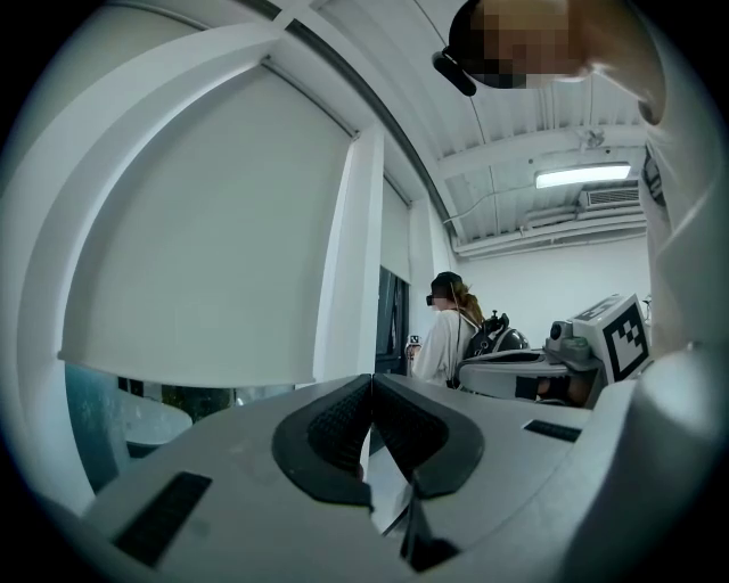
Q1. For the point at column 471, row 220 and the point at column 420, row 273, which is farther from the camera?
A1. My answer is the point at column 471, row 220.

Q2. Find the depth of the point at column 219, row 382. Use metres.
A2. Close to 0.33 m.

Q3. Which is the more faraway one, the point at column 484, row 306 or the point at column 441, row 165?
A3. The point at column 484, row 306 is the more distant one.

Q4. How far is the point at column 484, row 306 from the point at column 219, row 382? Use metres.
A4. Roughly 2.78 m.

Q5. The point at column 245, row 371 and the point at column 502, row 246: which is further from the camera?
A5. The point at column 502, row 246 is deeper.

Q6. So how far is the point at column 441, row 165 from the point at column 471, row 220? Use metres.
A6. Somewhere around 1.08 m.

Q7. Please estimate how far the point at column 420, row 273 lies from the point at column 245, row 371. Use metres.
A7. The distance is about 1.21 m.

